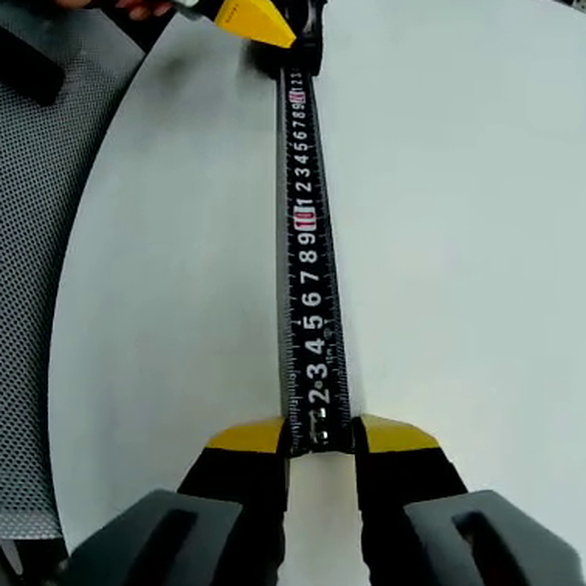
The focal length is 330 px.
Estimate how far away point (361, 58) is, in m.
0.235
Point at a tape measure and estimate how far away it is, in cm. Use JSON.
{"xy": [312, 348], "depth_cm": 12.2}
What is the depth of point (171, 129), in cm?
20.9
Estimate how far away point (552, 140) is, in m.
0.192
